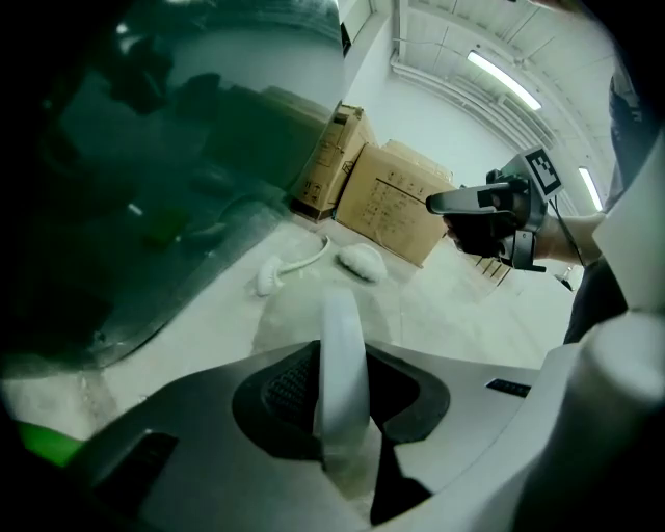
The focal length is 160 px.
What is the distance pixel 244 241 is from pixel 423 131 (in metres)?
3.57

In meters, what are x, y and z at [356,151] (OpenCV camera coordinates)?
(0.109, -0.543, 0.646)

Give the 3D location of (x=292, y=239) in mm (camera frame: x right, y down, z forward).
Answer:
(-154, -95, 567)

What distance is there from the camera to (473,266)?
179.5cm

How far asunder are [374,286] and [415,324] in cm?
17.9

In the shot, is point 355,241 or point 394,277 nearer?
point 394,277

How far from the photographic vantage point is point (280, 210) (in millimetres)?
519

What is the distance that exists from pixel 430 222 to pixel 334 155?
0.56m

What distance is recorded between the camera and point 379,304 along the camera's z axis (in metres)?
0.45

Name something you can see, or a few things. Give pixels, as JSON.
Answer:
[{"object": "white handle", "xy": [342, 364]}, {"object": "bathtub", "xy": [156, 187]}]

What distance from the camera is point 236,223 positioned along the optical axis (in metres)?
0.28

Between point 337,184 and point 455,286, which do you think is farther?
point 455,286

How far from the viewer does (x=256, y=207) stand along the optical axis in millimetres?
329

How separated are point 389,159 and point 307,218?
1.636ft

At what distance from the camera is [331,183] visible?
0.66 meters

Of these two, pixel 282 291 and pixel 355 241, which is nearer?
pixel 282 291

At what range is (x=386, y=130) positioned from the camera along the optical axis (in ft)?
7.66

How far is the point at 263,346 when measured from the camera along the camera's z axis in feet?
0.80
